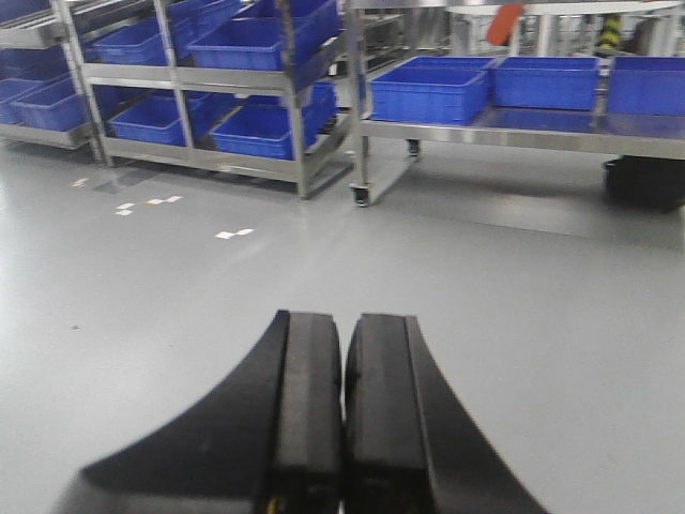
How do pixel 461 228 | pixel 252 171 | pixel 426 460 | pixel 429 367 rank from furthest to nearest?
pixel 252 171 → pixel 461 228 → pixel 429 367 → pixel 426 460

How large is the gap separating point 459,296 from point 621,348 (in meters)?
0.468

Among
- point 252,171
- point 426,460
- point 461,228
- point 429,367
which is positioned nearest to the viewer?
point 426,460

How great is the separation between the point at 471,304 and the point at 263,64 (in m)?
1.326

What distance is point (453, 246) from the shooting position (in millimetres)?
1984

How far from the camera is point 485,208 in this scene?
7.357 feet

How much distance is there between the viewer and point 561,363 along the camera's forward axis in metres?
1.417

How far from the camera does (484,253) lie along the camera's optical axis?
1.928 meters

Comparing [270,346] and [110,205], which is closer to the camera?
[270,346]

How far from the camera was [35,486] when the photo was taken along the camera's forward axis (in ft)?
3.922

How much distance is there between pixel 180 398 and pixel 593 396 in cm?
104.8

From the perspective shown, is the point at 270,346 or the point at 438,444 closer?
the point at 438,444

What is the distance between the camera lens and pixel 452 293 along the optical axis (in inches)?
67.76

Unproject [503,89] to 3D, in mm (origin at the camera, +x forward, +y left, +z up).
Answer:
(2154, -700, 579)

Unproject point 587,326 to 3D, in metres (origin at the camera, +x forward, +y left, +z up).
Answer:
(1.540, -0.741, -0.271)

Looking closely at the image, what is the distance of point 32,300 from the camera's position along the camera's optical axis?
1.895 metres

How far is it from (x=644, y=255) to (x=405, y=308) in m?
0.865

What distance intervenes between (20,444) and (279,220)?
126.9 centimetres

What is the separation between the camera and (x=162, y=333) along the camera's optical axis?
1661mm

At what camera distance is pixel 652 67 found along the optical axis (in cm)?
189.5

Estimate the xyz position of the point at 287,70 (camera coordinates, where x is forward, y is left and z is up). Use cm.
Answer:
(219.5, 17.9, 67.1)

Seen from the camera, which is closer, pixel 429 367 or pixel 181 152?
pixel 429 367

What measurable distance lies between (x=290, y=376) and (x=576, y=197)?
7.811 feet
